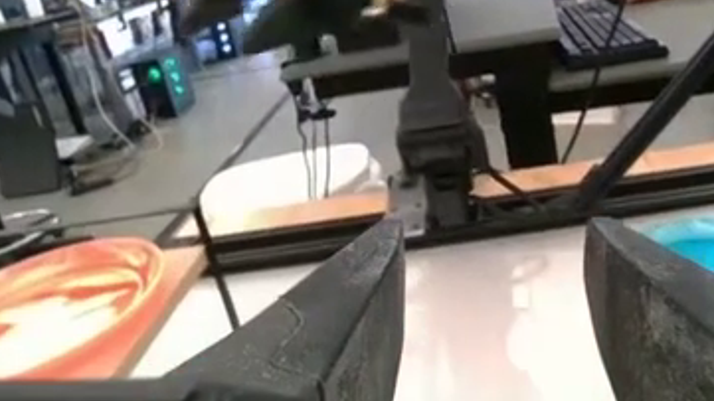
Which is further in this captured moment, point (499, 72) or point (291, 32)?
point (499, 72)

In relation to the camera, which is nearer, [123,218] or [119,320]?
[119,320]

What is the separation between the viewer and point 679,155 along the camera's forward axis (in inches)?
30.35

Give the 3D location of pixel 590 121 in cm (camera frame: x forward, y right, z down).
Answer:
(98.0, 37.3, -12.6)

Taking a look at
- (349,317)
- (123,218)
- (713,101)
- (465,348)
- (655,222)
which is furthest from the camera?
(123,218)

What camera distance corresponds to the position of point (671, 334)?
7.1 cm

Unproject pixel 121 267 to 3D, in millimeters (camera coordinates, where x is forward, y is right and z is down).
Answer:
(456, -155, 44)

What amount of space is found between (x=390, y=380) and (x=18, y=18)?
4.362 meters

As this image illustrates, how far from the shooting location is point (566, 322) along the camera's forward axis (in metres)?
0.542

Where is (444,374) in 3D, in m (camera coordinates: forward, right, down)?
(0.528, 0.072, 0.141)

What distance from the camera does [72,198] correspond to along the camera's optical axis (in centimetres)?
369.6

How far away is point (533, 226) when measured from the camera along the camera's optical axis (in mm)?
691

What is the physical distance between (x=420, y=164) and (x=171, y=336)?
1.007 ft

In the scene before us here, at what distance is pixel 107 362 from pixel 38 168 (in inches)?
143.93

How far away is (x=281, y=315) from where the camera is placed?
0.075 metres

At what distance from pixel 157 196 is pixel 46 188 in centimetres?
75.2

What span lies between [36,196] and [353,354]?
405.5 cm

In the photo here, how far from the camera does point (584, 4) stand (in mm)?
1282

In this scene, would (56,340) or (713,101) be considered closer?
(56,340)

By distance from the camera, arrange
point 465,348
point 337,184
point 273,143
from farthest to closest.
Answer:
point 273,143
point 337,184
point 465,348

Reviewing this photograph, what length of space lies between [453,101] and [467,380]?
28.5 cm

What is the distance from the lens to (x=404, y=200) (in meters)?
0.787

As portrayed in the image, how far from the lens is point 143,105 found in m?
4.890
